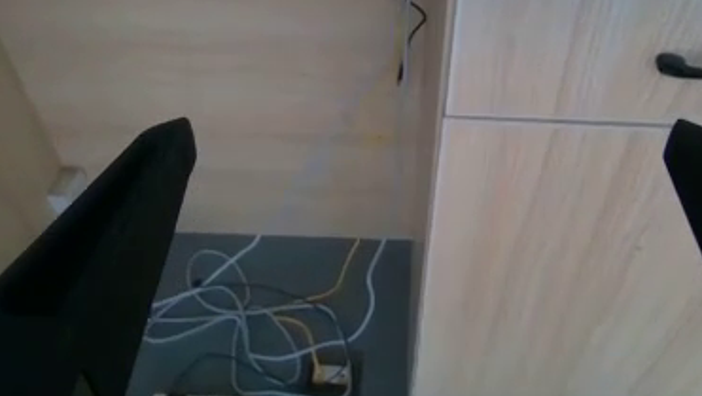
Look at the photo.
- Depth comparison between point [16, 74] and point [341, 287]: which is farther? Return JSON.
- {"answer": "point [341, 287]"}
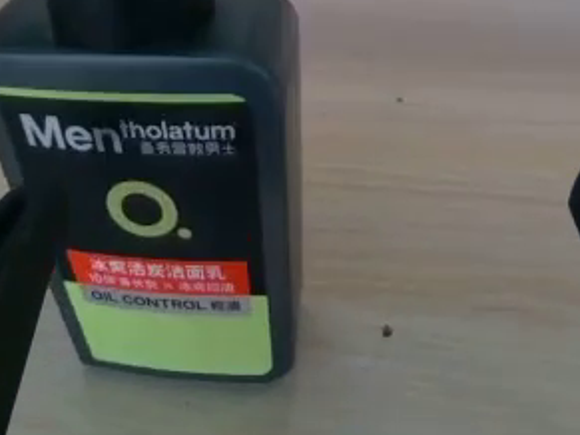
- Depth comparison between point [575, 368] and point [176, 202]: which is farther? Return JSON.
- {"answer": "point [575, 368]"}
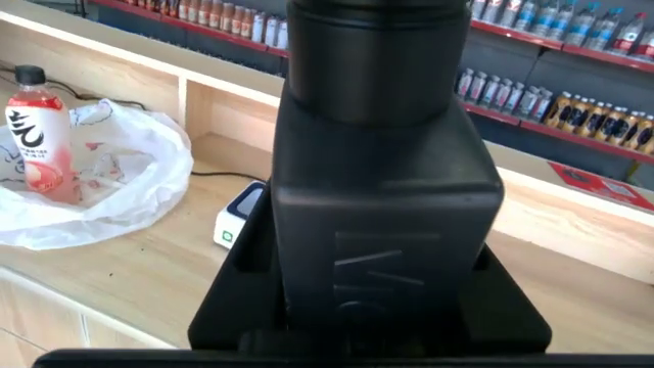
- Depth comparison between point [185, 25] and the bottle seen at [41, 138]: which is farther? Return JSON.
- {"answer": "point [185, 25]"}
